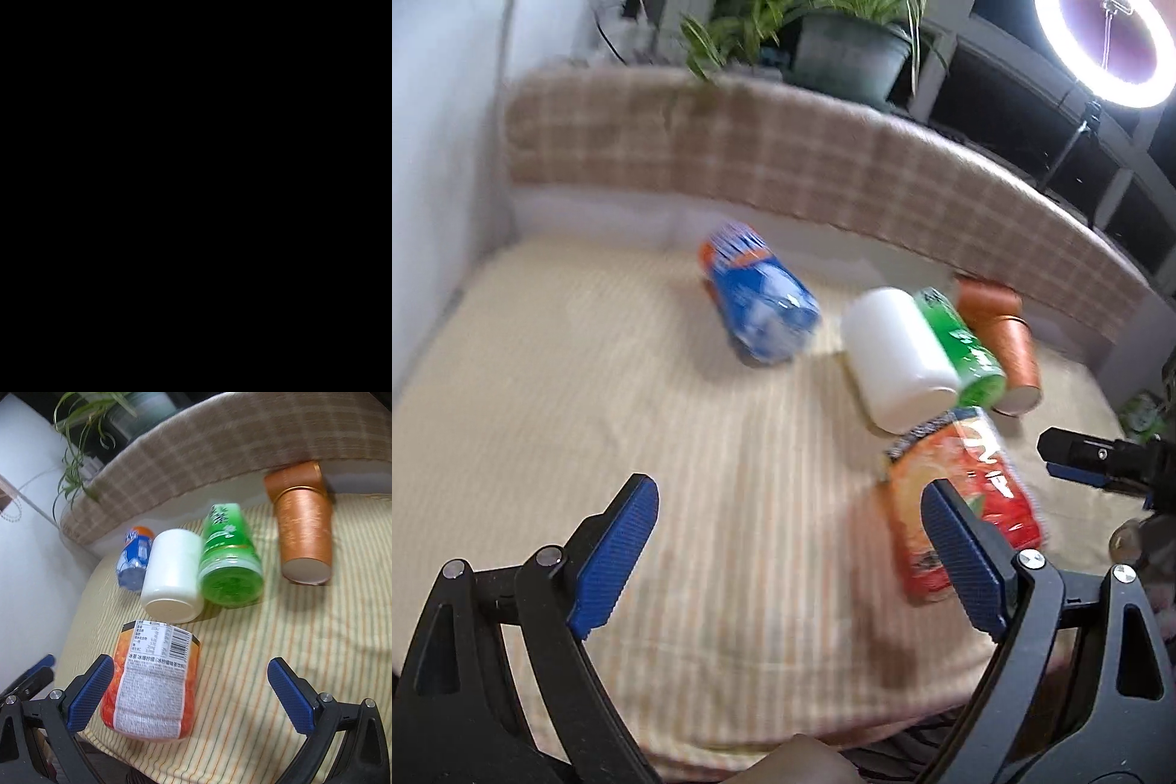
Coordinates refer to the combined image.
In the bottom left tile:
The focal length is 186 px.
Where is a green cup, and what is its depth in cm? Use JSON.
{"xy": [228, 561], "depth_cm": 15.6}
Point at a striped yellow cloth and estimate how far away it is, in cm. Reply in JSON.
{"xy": [293, 647], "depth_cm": 14.7}
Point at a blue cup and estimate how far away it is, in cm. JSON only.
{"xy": [134, 555], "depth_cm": 28.0}
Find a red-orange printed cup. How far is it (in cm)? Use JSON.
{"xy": [151, 681], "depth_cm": 13.1}
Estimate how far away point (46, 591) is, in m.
0.44
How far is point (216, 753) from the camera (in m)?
0.13
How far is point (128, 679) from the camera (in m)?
0.13
